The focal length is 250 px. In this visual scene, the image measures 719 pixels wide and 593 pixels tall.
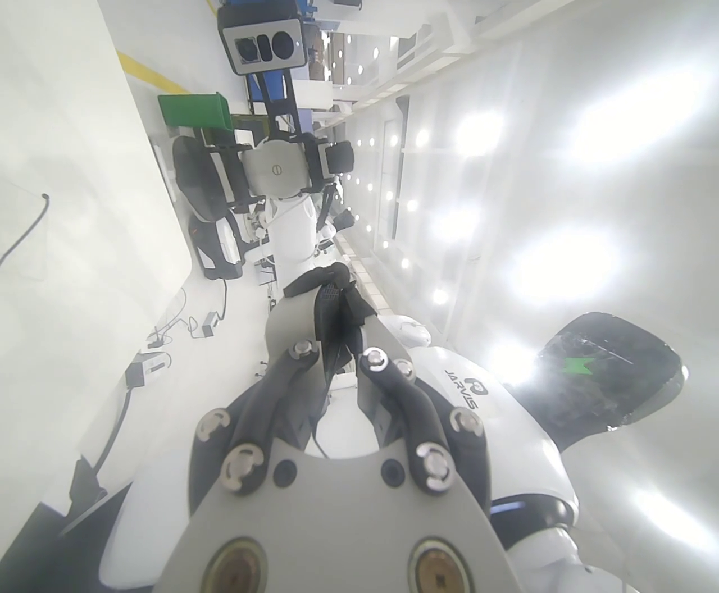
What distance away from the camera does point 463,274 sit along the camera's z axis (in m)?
4.922

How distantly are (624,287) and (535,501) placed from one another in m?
3.890

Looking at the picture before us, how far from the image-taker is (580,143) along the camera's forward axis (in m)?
3.049

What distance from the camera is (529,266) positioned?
3760mm

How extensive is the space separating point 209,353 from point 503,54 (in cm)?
582.0

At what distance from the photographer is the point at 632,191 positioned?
269.6 cm

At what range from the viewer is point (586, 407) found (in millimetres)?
411

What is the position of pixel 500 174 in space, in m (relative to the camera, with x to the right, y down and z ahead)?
(2.480, -1.931, 4.024)

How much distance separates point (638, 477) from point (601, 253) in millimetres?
2496

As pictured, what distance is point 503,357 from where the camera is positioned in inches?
169.42

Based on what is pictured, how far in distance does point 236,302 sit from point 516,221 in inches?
170.66

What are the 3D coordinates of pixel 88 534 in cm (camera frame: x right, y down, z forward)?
(-42.9, 40.1, 41.7)

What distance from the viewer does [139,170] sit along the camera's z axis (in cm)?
52.1

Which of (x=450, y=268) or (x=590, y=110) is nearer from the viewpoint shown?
(x=590, y=110)

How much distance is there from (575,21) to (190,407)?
5.838 m

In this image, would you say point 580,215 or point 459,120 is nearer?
point 580,215

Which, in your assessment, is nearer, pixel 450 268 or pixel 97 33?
pixel 97 33

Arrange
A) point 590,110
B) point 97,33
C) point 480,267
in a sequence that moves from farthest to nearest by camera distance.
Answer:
point 480,267
point 590,110
point 97,33

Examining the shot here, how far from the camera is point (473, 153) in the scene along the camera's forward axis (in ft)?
14.561

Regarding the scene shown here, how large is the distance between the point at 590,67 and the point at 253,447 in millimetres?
4843

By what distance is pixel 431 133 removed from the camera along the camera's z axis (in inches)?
208.82

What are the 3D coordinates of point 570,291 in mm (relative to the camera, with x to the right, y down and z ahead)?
(2981, -38, 3316)

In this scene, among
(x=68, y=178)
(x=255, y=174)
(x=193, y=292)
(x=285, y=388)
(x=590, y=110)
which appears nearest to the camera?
(x=285, y=388)
